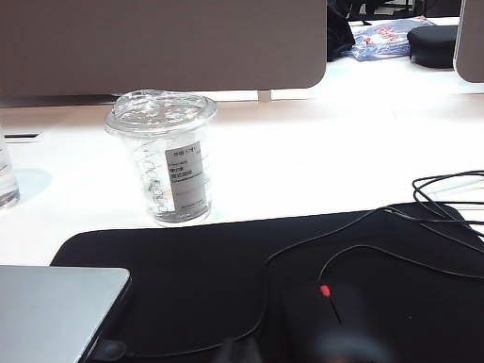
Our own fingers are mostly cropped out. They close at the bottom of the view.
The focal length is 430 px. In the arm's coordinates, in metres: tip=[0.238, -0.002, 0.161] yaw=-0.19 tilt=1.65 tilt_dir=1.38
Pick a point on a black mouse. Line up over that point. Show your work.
Black mouse: at (342, 353)
Going straight down, the gripper lands: below the picture
Error right in the picture ~ 0.035 m
Error up in the picture ~ 0.097 m
Picture right, in the arm's axes = (cos(yaw), sin(yaw)) = (cos(-0.19), sin(-0.19)) = (0.982, -0.189)
Picture up, in the arm's axes = (-sin(yaw), cos(yaw)) = (0.189, 0.982)
Move = error right * picture right + error up * picture up = 0.035 * (0.982, -0.189) + 0.097 * (0.189, 0.982) = (0.053, 0.089) m
New position = tip + move = (0.238, -0.002) + (0.053, 0.089) = (0.291, 0.087) m
Length of the move = sqrt(0.053**2 + 0.089**2) = 0.104 m
Lined up before the move (within 0.02 m)? 0.104 >= 0.02, so no
